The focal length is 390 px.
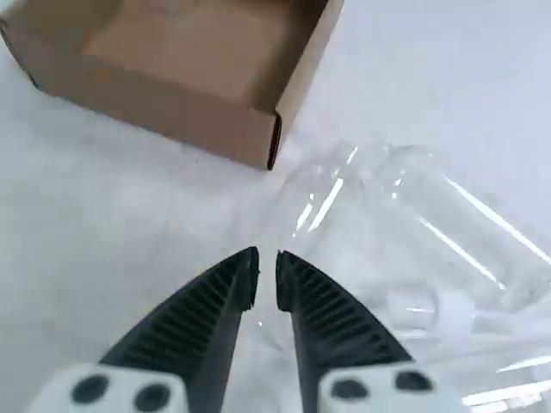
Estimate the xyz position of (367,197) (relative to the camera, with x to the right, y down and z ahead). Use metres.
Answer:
(0.052, -0.006, 0.238)

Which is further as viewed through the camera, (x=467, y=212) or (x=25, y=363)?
(x=467, y=212)

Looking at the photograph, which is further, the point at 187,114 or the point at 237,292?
the point at 187,114

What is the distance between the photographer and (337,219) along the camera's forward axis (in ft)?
0.744

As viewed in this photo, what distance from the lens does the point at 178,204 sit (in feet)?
0.713

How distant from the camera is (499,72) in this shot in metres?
0.321

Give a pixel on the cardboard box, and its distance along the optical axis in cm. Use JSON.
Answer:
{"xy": [172, 112], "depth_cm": 21.2}

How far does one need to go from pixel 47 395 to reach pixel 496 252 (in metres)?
0.236

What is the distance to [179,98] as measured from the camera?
19.9cm

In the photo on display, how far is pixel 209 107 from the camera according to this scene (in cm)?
19.6

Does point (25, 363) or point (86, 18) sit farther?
point (86, 18)

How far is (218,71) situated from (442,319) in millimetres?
210

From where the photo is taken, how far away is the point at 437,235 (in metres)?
0.232

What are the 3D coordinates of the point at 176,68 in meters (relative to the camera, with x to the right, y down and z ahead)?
(-0.072, -0.094, 0.264)

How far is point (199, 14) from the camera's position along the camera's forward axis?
0.293 metres

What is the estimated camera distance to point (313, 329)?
0.097m

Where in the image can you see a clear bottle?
(405, 198)

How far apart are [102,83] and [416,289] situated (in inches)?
7.97

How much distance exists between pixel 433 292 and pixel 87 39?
26.5 centimetres
